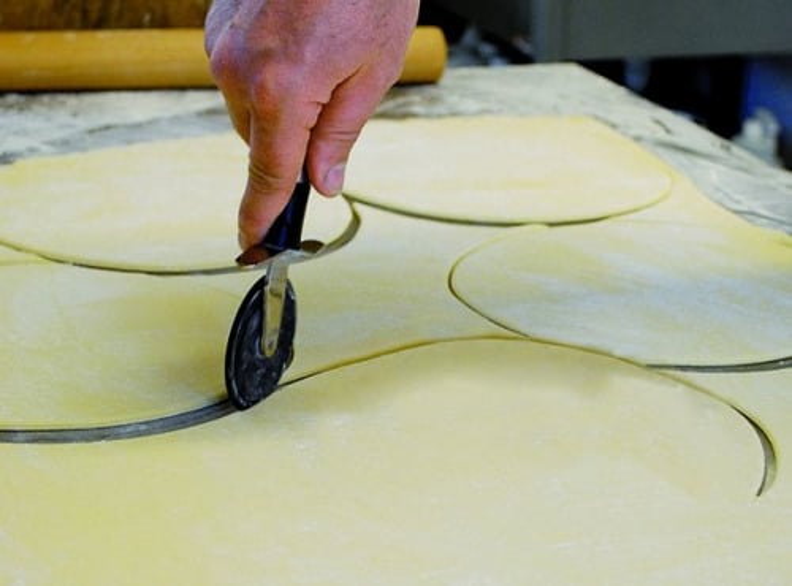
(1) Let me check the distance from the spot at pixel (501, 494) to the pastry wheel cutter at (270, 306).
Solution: It's about 157 mm.
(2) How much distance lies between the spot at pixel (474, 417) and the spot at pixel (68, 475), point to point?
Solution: Best guess: 212 mm.
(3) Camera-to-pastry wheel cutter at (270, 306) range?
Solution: Depth: 908 mm.
